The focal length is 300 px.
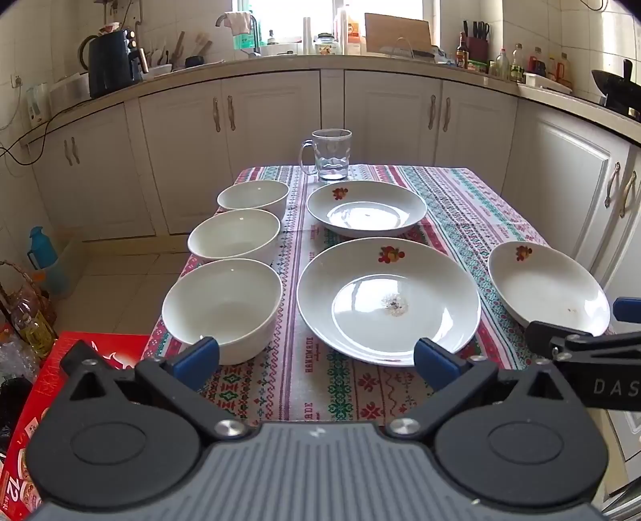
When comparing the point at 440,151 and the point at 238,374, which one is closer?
the point at 238,374

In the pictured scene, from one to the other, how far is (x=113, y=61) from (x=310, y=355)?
1.408m

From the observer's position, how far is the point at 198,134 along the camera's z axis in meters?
1.041

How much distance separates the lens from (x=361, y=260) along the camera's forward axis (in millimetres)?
346

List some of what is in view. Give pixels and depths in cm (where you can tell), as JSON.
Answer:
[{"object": "glass mug", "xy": [331, 154]}, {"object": "tablecloth", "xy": [453, 200], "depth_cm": 51.2}]

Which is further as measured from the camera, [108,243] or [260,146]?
[108,243]

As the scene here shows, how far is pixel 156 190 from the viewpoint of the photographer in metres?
1.180

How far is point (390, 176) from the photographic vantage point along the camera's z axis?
0.607m

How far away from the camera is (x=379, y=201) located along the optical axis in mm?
492

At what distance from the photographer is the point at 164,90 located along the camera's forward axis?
2.979 feet

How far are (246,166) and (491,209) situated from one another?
37.26 inches

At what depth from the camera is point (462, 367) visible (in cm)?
9.1

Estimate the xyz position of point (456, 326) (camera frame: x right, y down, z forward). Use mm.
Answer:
(132, 53, 259)

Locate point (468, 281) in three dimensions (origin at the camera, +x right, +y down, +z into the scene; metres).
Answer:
(0.157, 0.012, 0.283)

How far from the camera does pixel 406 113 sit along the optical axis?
39.44 inches

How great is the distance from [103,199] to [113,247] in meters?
0.288

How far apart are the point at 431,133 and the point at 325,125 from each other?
42.4 cm

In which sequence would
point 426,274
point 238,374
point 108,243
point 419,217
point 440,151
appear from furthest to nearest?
1. point 108,243
2. point 440,151
3. point 419,217
4. point 426,274
5. point 238,374
